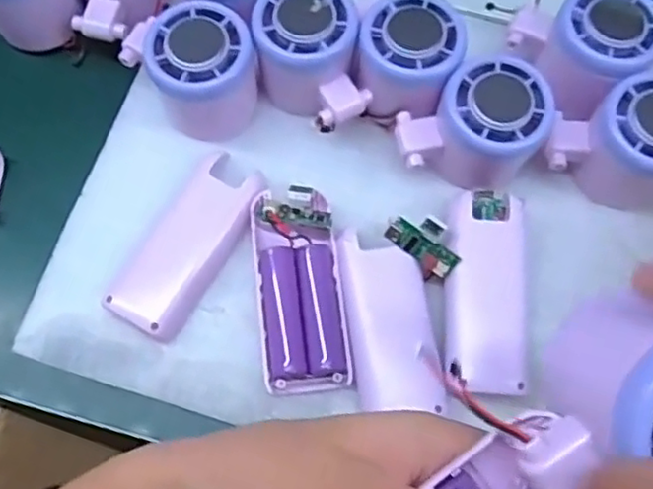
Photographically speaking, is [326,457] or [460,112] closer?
[326,457]

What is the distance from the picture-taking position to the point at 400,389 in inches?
12.52

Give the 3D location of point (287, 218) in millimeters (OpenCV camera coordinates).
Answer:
(-20, -14, 339)

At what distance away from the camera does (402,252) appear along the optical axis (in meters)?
0.336

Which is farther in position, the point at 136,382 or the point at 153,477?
the point at 136,382

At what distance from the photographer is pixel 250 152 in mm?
371

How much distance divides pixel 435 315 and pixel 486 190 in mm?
76

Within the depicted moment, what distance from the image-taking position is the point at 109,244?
0.353 metres

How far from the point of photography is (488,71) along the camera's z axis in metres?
0.329

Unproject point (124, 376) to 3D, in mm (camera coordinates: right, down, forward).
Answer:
(-104, 68, 335)

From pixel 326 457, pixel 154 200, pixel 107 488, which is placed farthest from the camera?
pixel 154 200

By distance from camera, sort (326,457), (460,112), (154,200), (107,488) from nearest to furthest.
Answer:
(326,457) < (107,488) < (460,112) < (154,200)

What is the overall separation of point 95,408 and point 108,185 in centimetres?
12.1

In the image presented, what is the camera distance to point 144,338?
34.1 centimetres

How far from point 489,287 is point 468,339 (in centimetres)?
2.9

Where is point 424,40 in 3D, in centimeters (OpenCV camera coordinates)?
(5.1, -10.5, 33.5)

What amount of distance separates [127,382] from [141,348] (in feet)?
0.060

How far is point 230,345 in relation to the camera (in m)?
0.343

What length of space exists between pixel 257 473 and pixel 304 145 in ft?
0.720

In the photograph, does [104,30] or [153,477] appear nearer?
[153,477]

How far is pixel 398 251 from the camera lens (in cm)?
33.6

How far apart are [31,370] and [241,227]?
0.133 meters

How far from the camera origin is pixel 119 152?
372 millimetres
